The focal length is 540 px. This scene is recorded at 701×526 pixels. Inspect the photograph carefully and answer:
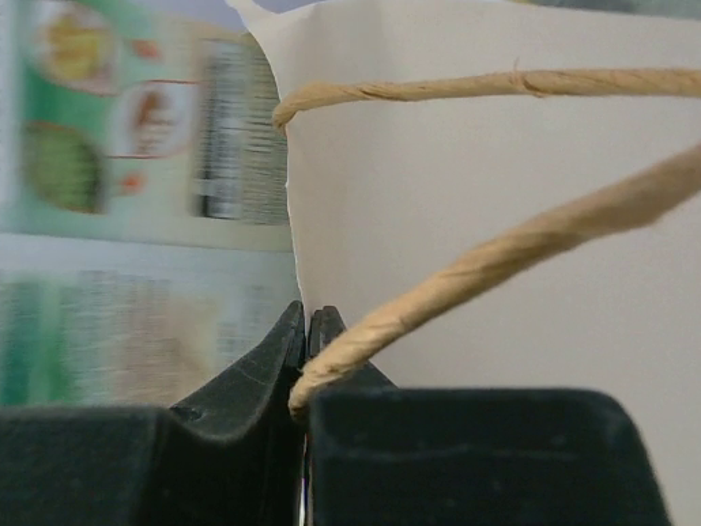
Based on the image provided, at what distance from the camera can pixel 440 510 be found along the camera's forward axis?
3.3 centimetres

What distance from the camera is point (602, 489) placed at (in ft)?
0.11

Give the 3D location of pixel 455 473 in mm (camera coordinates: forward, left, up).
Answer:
(34, -7, -13)

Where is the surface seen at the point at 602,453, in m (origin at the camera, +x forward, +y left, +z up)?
(0.034, -0.016, -0.012)

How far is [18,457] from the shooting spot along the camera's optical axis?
0.108ft

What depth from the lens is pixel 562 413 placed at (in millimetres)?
36

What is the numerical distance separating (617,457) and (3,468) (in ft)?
0.13

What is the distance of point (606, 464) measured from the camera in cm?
3.4

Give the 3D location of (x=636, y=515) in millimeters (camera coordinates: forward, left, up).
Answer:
(33, -17, -15)

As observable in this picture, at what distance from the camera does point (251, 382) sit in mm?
86

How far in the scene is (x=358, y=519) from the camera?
0.03 m

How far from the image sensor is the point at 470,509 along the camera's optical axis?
33 mm

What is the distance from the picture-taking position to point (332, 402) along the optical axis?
0.04m
